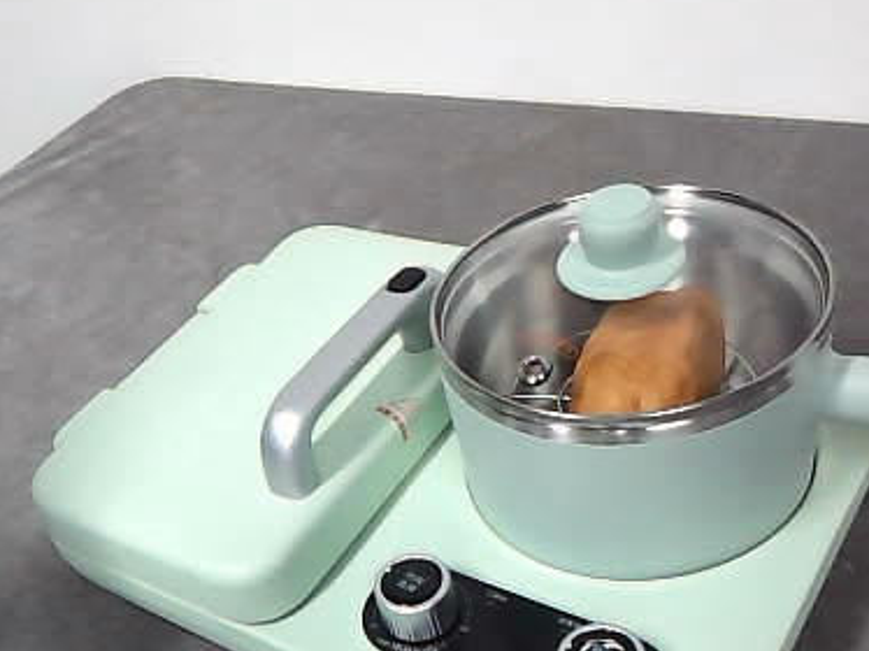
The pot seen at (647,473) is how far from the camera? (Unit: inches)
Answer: 15.3 inches
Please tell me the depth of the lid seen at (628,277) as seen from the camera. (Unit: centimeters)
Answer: 40.0 centimeters
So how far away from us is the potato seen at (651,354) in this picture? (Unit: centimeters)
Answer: 40.8 centimeters
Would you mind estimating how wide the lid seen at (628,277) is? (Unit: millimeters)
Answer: 100 millimeters
